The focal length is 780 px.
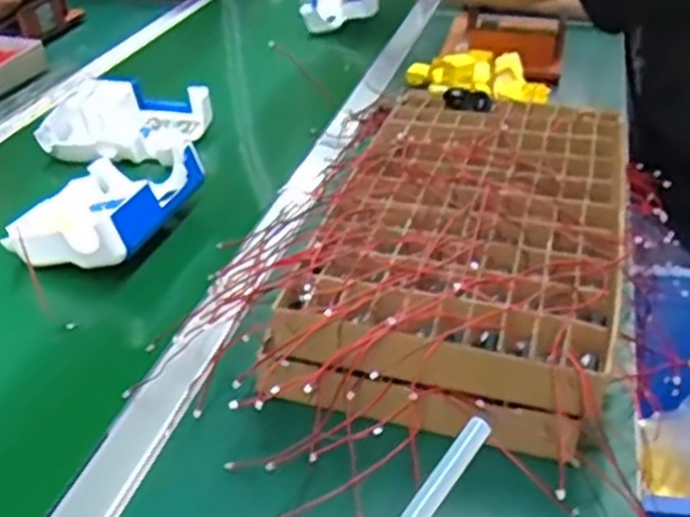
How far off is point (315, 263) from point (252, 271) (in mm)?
76

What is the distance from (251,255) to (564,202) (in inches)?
11.29

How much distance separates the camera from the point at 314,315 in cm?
57.3

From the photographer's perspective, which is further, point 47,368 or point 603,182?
point 47,368

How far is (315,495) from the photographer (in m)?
0.534

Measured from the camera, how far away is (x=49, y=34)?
1.370 meters

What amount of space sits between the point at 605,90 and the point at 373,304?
877 mm

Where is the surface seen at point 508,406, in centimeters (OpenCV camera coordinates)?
(11.7, 10.6, 55.7)

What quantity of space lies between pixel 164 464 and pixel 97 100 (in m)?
0.589

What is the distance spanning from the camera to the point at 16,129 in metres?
1.042

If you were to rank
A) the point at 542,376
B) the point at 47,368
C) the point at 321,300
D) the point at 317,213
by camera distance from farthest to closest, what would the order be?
the point at 47,368 > the point at 317,213 > the point at 321,300 > the point at 542,376

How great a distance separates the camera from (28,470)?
112.8 cm

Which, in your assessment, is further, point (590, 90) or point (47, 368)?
point (590, 90)

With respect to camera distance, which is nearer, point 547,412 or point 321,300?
point 547,412

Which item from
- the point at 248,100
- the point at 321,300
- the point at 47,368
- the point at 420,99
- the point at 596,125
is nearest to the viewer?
the point at 321,300

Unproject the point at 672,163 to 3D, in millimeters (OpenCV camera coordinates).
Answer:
(523, -152, 1233)

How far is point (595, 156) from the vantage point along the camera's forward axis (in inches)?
29.61

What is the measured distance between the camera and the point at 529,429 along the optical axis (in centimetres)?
55.1

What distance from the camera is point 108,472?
58.2 centimetres

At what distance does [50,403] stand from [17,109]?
41.9 centimetres

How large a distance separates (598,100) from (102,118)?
804 mm

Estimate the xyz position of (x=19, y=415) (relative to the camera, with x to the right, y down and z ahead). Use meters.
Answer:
(-0.457, 0.221, 1.125)

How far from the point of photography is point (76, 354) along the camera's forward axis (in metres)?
1.157
